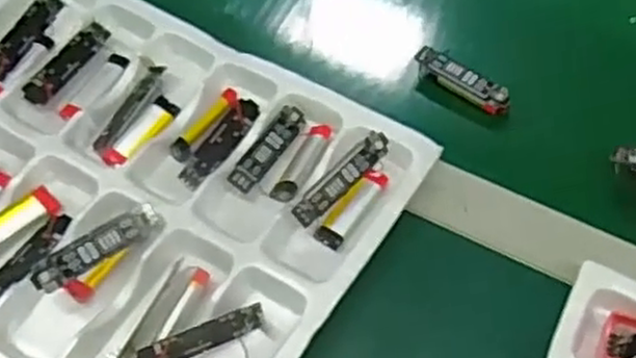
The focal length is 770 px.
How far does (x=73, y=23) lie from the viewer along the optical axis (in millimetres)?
552

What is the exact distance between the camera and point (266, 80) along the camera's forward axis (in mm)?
501

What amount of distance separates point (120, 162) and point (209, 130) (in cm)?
5.7

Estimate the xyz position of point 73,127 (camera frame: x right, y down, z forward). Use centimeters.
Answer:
(-14.7, -3.1, 50.0)

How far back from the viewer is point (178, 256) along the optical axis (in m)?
0.449

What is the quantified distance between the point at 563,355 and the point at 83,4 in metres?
0.396

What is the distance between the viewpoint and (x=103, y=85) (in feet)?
1.730

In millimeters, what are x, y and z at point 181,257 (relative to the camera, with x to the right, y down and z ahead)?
(-74, 44, 449)

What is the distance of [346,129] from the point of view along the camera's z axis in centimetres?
48.0

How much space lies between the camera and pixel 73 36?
54.4cm

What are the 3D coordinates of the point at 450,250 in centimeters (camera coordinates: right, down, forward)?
(8.1, 4.3, 45.8)

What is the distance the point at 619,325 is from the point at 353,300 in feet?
0.486

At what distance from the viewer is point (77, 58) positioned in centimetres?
53.1

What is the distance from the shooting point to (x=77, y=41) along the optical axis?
1.760 ft

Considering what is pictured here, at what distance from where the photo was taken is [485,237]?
0.476 m
